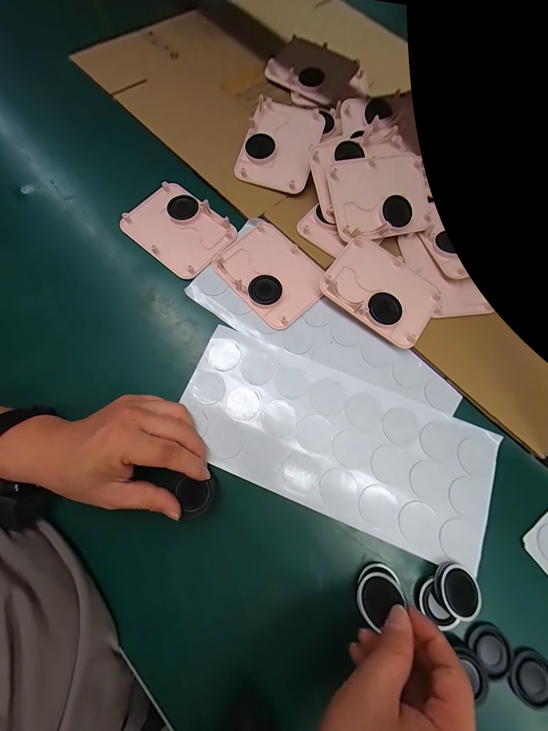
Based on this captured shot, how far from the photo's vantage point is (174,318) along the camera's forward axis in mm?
305

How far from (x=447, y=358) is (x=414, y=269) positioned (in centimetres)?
11.4

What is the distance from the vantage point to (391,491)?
263mm

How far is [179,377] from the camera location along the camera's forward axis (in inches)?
11.49

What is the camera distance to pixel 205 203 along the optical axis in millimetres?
323

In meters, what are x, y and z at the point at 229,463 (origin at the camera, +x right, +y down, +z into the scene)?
(-0.045, 0.100, 0.267)

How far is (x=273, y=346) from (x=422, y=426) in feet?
0.60

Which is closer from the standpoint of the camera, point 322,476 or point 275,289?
point 322,476

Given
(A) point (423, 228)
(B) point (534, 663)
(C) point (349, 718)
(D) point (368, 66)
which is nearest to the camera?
(C) point (349, 718)

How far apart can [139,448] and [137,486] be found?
4.2 centimetres

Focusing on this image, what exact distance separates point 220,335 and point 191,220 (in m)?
0.16

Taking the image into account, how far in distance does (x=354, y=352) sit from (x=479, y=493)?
188 mm

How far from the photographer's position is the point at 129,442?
202 mm

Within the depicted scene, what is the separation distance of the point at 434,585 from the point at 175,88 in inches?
29.71

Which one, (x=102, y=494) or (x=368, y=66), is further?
(x=368, y=66)

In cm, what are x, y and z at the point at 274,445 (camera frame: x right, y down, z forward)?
(0.1, 8.3, 27.3)

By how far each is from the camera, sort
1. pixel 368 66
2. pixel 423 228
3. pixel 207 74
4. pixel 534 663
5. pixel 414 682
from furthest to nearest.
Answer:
pixel 207 74 > pixel 368 66 > pixel 423 228 > pixel 534 663 > pixel 414 682

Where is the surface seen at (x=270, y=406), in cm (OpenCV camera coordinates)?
(-0.4, 4.4, 28.3)

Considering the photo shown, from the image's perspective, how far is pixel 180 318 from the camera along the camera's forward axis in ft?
1.00

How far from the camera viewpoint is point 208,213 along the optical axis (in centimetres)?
33.3

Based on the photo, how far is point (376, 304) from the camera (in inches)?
11.40

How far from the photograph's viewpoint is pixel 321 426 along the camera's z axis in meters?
0.28

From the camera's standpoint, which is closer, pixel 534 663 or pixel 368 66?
pixel 534 663
